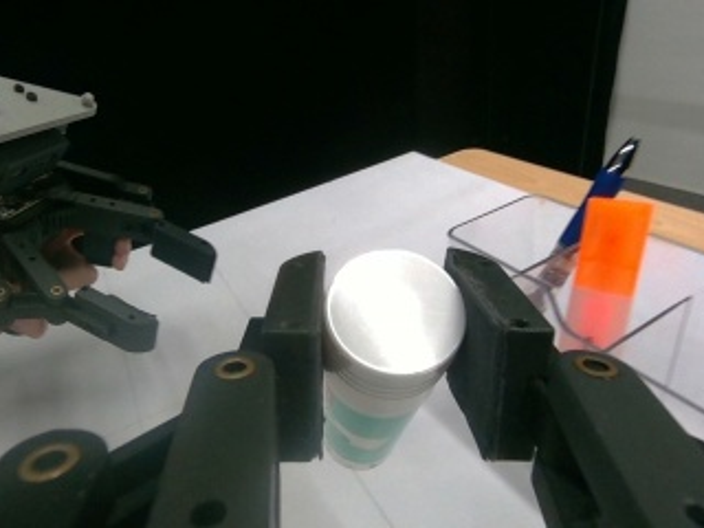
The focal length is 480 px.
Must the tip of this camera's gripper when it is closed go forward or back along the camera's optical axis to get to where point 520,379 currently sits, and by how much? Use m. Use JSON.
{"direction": "back", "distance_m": 0.036}

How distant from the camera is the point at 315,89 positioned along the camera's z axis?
1125 millimetres

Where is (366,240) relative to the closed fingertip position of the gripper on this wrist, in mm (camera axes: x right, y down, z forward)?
(6, -28, 332)

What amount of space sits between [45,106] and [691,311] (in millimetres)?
307

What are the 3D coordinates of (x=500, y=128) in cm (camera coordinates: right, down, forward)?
(43.5, -39.7, 141.0)

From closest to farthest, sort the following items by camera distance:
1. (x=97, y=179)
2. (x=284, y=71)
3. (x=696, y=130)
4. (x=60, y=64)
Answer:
1. (x=97, y=179)
2. (x=60, y=64)
3. (x=284, y=71)
4. (x=696, y=130)

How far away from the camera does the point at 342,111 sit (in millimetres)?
1187

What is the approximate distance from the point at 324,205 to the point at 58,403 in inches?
12.09

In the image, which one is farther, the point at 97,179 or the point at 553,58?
the point at 553,58

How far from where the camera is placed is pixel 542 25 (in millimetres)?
1194

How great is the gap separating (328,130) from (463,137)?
0.471m

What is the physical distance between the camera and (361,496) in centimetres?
23.1

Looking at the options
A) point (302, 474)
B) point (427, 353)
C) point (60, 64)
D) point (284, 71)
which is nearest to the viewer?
point (427, 353)

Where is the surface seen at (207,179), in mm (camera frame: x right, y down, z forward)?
(-323, -190, 1065)

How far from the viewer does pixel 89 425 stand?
297 millimetres

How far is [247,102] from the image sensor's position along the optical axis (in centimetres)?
104.8

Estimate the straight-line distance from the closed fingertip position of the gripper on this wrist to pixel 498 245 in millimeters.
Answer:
151

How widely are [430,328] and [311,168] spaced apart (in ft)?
3.757

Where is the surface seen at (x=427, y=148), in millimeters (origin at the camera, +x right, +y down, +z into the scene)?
(220, -337, 1398)

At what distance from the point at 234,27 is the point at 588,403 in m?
1.079

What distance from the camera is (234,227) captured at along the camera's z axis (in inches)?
19.87

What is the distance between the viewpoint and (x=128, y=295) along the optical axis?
41.8 cm

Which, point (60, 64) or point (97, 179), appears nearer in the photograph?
point (97, 179)

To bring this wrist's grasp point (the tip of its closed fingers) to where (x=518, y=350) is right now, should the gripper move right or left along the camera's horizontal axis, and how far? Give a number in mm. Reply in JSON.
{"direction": "right", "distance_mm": 19}

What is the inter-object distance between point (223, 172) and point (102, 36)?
1.134ft

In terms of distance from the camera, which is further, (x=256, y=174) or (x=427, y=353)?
(x=256, y=174)

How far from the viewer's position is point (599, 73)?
1.580 meters
